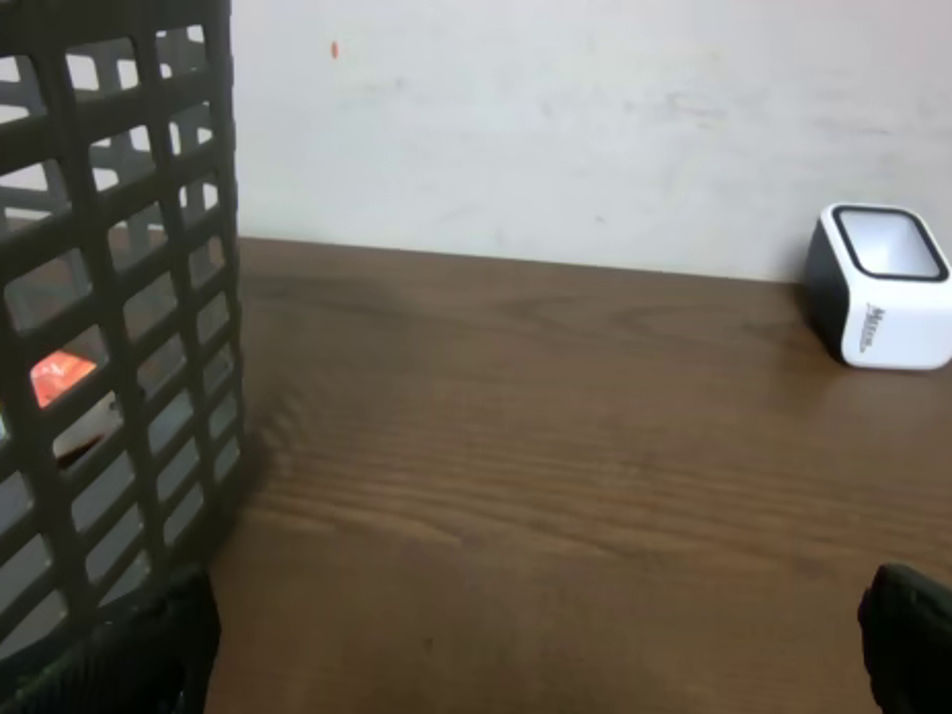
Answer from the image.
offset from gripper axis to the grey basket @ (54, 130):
left: 11 cm, then up: 5 cm
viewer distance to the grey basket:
15 cm
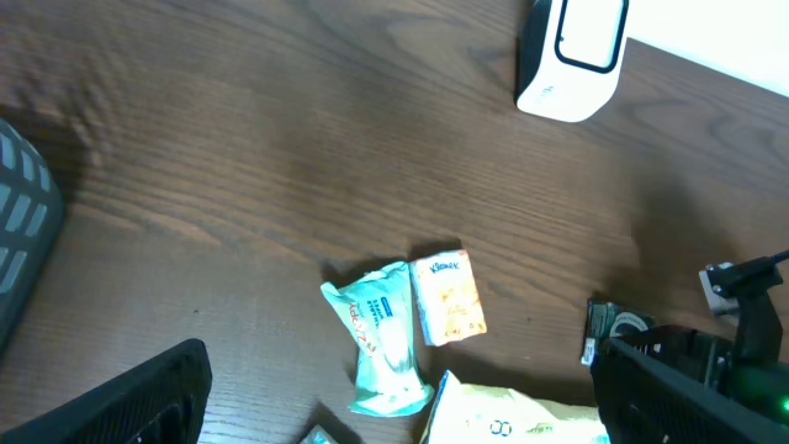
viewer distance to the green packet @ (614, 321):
40 cm
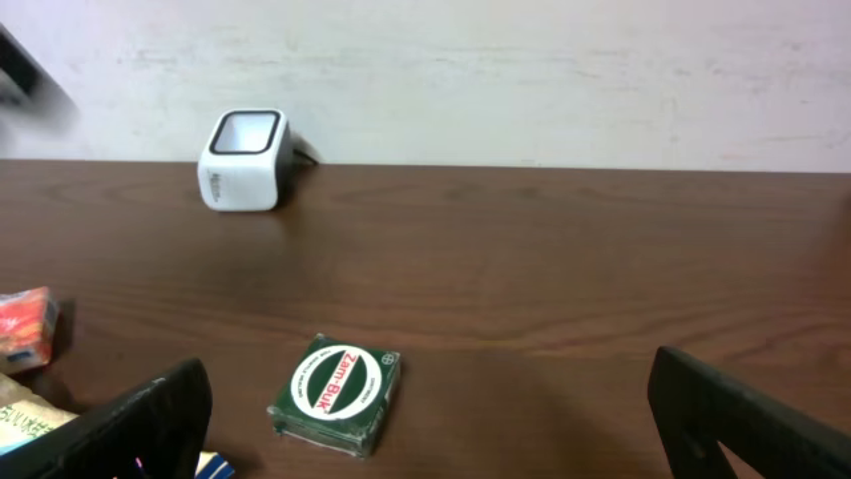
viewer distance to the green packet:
25 cm
